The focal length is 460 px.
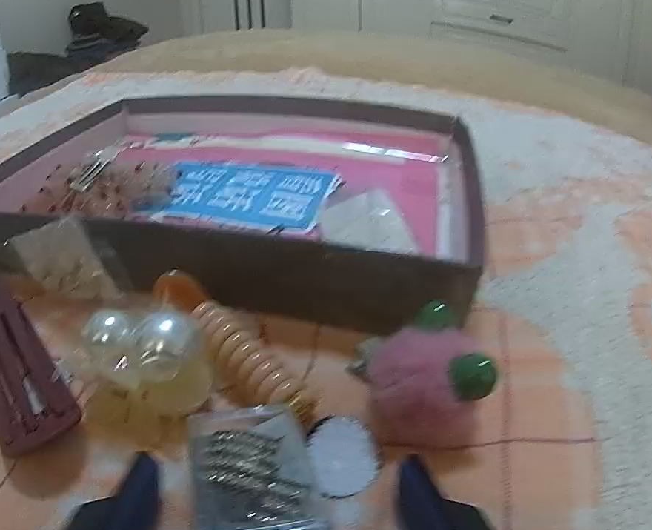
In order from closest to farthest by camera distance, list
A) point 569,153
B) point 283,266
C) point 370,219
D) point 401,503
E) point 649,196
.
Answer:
1. point 401,503
2. point 283,266
3. point 370,219
4. point 649,196
5. point 569,153

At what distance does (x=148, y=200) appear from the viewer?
254 millimetres

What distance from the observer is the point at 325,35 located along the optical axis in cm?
131.8

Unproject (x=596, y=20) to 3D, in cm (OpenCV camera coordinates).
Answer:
(156.5, -148.3, 200.6)

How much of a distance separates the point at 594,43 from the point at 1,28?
3.040m

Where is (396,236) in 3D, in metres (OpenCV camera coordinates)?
(0.031, -0.013, 0.203)

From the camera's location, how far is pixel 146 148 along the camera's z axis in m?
0.364

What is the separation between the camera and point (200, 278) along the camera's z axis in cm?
18.4

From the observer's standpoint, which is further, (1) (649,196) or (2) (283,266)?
(1) (649,196)

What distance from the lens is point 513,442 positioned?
5.21 inches

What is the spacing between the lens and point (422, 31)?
2.347 metres

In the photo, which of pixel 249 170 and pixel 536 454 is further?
pixel 249 170

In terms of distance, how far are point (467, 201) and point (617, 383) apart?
4.73 inches

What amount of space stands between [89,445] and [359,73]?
2.185 feet

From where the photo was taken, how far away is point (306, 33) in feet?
4.401

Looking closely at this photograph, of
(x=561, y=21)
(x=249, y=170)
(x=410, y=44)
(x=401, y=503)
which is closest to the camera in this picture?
(x=401, y=503)

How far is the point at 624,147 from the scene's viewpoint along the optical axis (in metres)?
0.488

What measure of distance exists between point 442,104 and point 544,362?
397 millimetres

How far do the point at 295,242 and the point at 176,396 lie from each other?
0.068 metres

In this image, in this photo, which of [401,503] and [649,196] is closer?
[401,503]

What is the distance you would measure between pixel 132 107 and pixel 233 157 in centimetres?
14.0

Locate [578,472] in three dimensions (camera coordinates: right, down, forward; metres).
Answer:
(0.085, 0.062, 0.120)

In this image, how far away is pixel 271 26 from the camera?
9.689 ft
